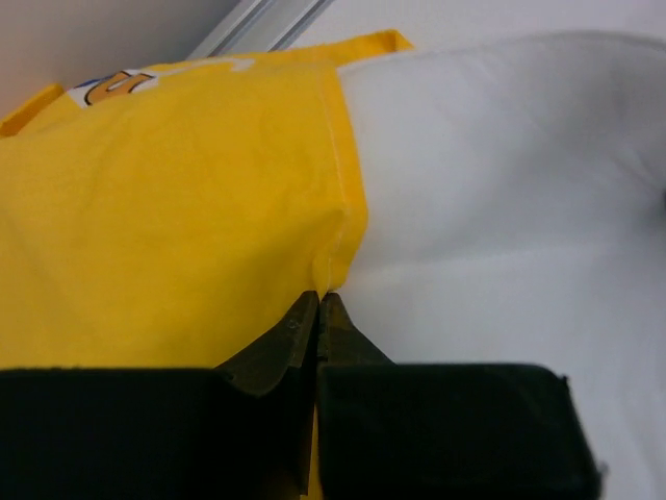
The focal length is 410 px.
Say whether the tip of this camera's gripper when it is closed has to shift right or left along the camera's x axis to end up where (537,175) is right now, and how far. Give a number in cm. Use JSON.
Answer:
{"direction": "right", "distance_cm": 9.3}

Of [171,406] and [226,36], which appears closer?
[171,406]

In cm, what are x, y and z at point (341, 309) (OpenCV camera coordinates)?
(0.2, 1.6, 12.2)

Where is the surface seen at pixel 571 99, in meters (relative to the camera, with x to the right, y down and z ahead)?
(0.104, -0.069, 0.177)

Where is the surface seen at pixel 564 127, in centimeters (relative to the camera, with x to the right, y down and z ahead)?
(10.0, -5.6, 17.6)

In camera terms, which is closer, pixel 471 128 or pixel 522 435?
pixel 522 435

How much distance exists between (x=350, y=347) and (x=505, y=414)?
0.200ft

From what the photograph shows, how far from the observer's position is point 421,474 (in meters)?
0.029

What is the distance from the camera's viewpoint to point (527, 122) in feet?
0.581

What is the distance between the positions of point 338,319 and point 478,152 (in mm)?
109

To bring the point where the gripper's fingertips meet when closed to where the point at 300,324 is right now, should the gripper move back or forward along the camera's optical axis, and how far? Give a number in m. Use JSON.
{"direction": "back", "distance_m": 0.042}

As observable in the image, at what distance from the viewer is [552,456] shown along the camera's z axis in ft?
0.099

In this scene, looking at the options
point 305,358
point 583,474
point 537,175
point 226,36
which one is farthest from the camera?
point 226,36

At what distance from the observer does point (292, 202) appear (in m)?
0.176

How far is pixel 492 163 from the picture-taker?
0.175 metres

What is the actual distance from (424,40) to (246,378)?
22.4 centimetres

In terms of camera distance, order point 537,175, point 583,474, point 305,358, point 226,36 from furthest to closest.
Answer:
point 226,36 > point 537,175 > point 305,358 > point 583,474

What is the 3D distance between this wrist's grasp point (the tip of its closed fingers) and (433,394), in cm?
11.7

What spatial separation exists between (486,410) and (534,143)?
6.82 inches

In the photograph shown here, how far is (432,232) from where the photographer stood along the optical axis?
179 mm

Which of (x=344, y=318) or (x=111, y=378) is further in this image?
(x=344, y=318)

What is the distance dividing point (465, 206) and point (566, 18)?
0.434 feet

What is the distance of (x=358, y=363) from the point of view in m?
0.083

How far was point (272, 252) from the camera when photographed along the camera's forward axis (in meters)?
0.173

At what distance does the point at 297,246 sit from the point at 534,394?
0.144m

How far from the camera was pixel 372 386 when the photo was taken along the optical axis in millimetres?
33

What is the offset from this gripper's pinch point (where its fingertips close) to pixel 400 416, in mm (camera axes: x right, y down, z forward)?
(11, -4, -118)
